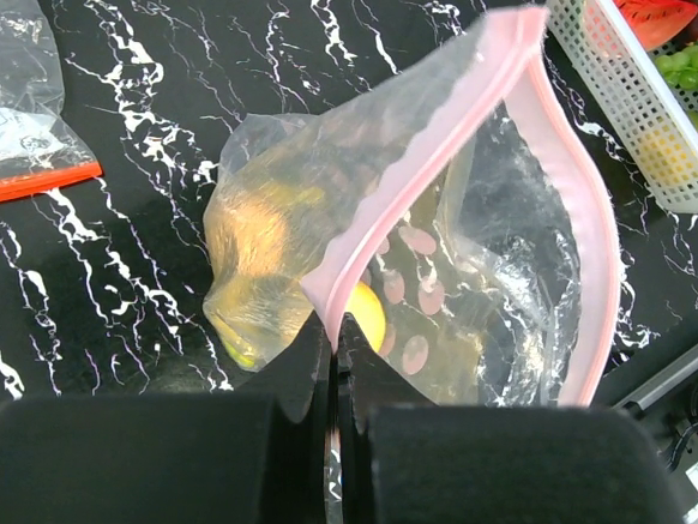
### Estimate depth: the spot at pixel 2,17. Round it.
That's 42cm.

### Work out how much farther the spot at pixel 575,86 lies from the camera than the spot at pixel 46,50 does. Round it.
The spot at pixel 575,86 is 11cm farther back.

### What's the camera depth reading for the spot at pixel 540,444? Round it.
Roughly 3cm from the viewpoint.

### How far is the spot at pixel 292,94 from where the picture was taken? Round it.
Estimated at 48cm.

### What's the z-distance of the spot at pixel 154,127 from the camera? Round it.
The spot at pixel 154,127 sits about 45cm away.

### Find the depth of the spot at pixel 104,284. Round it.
That's 42cm.

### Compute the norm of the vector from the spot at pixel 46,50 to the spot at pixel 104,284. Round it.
That's roughly 23cm.

